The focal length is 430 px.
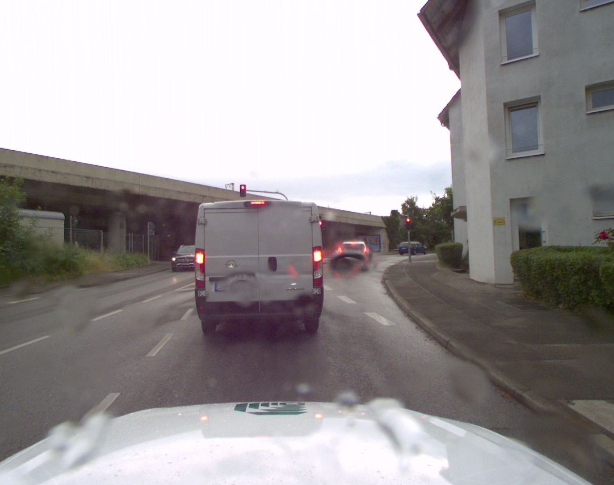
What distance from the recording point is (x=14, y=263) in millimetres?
16265

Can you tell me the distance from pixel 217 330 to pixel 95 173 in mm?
28926

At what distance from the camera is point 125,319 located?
28.3 feet

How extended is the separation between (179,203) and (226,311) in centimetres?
3512

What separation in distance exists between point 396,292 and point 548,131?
5.91m

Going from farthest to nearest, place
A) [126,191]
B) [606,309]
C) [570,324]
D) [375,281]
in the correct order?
[126,191]
[375,281]
[606,309]
[570,324]

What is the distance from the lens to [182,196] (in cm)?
3770

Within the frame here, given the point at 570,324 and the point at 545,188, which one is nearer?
the point at 570,324

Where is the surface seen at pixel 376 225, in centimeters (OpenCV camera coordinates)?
(1065, -267, 7061)

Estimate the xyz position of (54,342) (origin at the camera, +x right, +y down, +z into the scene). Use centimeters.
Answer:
(-411, 159, 663)

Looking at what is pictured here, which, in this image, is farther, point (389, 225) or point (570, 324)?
point (389, 225)

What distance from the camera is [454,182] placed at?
27.4 meters

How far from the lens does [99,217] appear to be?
42.7 metres

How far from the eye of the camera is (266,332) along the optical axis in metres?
6.65

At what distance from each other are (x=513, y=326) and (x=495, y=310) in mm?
1605

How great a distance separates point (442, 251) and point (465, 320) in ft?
47.2

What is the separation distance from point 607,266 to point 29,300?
14.3 m

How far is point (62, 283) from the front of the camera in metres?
16.9

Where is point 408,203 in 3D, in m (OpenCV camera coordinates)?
(18.02, -7.05, 81.41)

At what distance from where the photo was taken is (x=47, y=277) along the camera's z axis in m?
17.6

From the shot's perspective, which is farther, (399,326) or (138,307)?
(138,307)

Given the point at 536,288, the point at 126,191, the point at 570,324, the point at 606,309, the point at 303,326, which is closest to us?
the point at 303,326

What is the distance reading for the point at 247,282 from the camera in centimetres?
668
